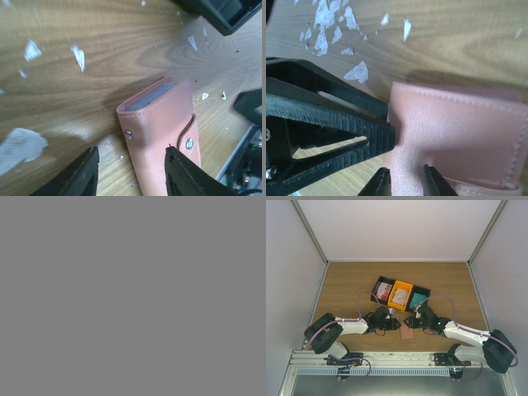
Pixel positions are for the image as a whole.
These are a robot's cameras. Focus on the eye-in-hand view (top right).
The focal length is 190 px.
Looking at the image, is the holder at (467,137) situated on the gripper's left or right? right
